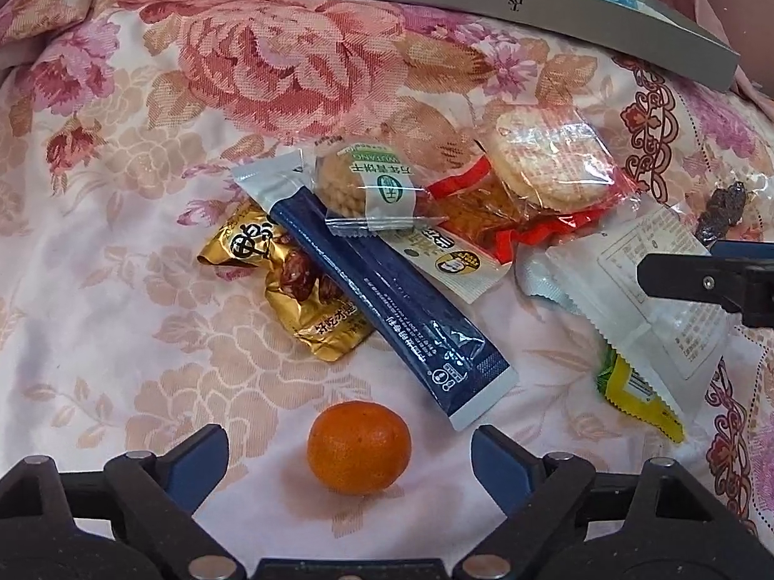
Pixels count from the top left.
Query: If a detector's box slid from the green-labelled biscuit onto the round rice cracker by mistake, did it slide left or right?
A: left
B: right
Result: B
Query: If the round rice cracker tows the small orange at pixel (358, 445) behind it, which way is the pair heading in the image, left or right?
A: left
B: right
Result: B
